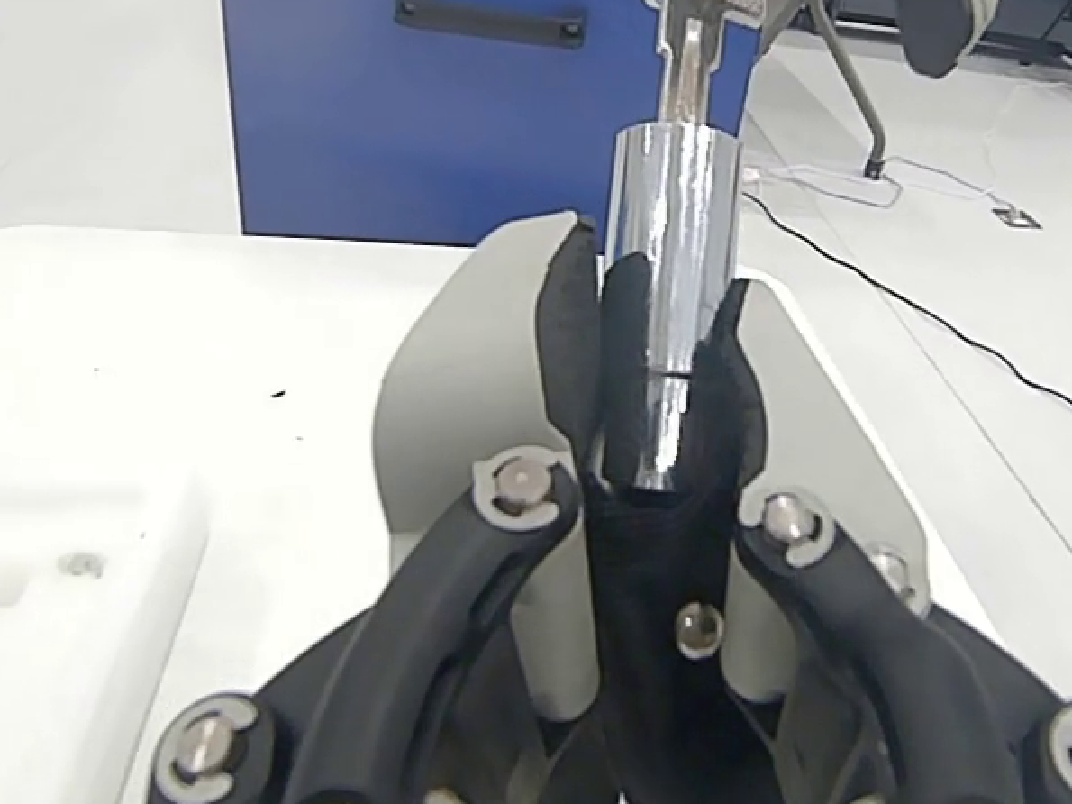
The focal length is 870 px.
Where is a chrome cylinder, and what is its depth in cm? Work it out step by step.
Pixel: (678, 173)
Edge pixels: (650, 488), (681, 123)
Apparent size = sqrt((681 - 650)^2 + (488 - 123)^2) = 366 px
Actual size: about 5.0 cm
Distance = focal length * actual size / apparent size = 870 * 5.0 / 366 = 11.9 cm
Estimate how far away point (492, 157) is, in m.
0.69
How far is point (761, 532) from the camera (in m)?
0.09
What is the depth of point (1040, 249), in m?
2.45
